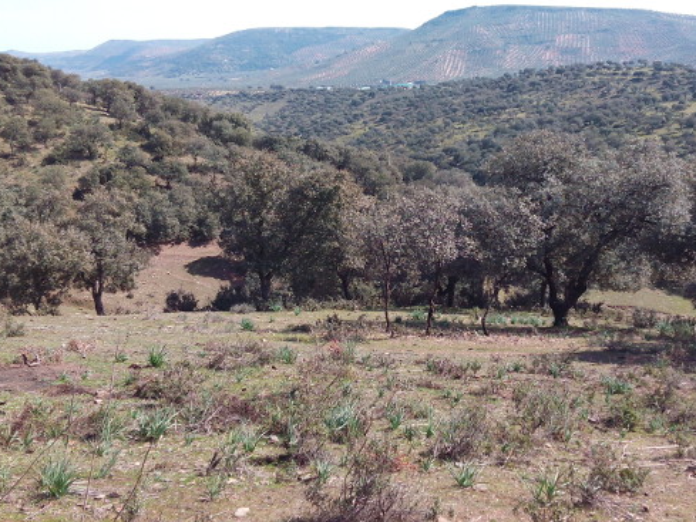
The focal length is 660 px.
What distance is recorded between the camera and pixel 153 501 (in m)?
6.80

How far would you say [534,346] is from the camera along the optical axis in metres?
18.5

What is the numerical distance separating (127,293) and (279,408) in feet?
104

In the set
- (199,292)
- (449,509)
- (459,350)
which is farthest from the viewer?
(199,292)

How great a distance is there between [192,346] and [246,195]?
1866 centimetres

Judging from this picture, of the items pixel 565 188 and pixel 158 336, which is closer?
pixel 158 336

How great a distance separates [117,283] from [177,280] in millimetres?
12657

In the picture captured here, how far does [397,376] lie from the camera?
516 inches

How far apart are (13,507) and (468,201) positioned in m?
18.4

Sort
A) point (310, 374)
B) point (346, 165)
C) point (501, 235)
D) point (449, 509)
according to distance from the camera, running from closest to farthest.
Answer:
point (449, 509)
point (310, 374)
point (501, 235)
point (346, 165)

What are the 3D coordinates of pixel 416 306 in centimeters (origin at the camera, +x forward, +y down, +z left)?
(3160, 217, -334)

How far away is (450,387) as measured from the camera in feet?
39.7

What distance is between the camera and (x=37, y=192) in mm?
45105

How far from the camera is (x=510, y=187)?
2736 centimetres

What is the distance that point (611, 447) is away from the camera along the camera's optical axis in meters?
8.98

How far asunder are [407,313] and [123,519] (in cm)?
2035

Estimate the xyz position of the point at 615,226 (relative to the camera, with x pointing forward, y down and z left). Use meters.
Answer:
(22.51, -1.21, -9.50)

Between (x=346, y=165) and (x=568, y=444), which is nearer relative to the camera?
(x=568, y=444)

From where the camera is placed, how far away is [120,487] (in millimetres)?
7114

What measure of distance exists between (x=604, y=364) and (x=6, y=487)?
12.6 metres

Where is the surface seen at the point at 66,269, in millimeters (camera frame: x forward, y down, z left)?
(28978, 300, 11808)

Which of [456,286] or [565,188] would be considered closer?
[565,188]

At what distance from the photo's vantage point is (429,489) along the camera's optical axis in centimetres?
736
